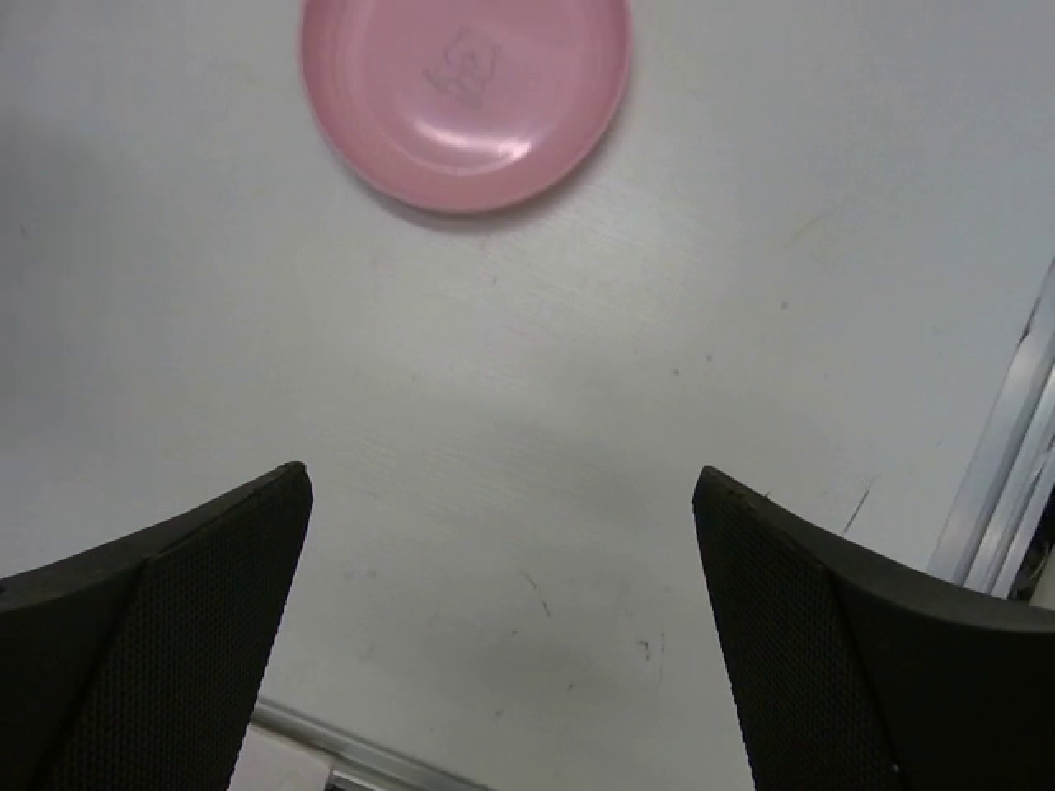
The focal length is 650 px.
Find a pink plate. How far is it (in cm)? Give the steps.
Position in the image: (464, 106)
Endpoints: (314, 106), (617, 106)
Size in pixels = 617 - 314 = 303 px
True size ≈ 18.7 cm
Depth = focal length × true size / size in pixels = 650 × 18.7 / 303 = 40.1 cm
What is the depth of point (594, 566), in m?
0.415
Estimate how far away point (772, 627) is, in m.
0.102
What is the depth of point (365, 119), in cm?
40.9
